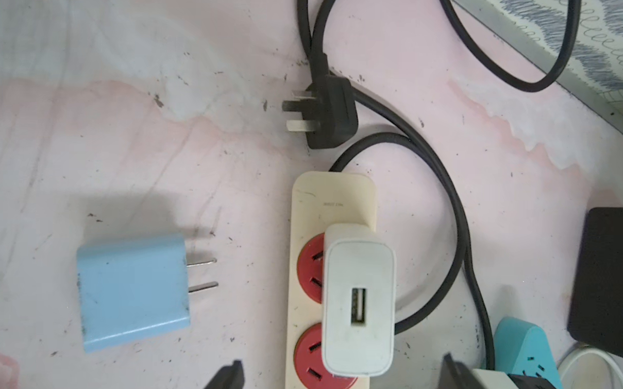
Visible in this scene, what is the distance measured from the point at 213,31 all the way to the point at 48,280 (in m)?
0.138

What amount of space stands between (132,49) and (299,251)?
0.125m

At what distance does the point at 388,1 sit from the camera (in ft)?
0.803

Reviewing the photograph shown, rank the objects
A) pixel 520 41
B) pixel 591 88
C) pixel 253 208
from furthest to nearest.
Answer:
pixel 591 88
pixel 520 41
pixel 253 208

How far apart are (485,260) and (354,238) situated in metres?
0.224

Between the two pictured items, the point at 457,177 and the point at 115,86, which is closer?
the point at 115,86

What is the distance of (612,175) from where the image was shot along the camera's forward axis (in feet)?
1.299

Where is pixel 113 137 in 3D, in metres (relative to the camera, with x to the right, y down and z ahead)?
(-0.094, -0.026, 0.176)

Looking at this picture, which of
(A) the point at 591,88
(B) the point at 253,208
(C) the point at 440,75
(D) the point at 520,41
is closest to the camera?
(B) the point at 253,208

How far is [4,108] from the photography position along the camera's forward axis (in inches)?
6.28

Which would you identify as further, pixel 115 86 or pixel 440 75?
pixel 440 75

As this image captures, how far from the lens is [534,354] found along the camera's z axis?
0.902 feet

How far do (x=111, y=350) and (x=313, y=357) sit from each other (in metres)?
0.097

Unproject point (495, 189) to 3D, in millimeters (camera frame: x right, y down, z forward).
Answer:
(167, -4, 299)

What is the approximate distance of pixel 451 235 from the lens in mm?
273

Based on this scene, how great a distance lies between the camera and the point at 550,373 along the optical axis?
27.8 cm

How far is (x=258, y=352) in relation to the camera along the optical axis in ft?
0.677

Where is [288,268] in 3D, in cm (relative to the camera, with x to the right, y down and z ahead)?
(-1.3, 4.2, 21.3)

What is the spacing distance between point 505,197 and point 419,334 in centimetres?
14.4

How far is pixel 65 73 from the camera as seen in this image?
0.168 metres

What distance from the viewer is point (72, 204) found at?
0.170 metres

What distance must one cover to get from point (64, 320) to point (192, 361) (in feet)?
0.202

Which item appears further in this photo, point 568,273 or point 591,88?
point 591,88
